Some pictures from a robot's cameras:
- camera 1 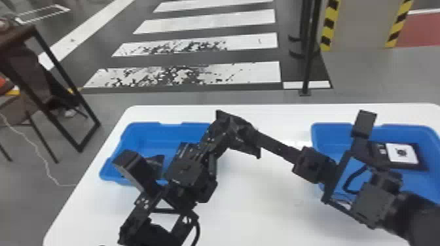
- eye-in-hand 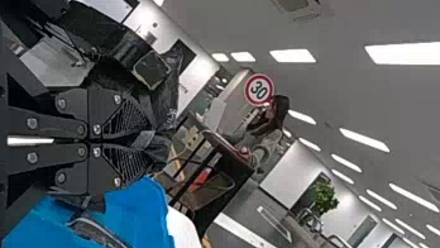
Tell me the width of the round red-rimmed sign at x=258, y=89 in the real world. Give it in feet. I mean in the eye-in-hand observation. About 1.4 feet
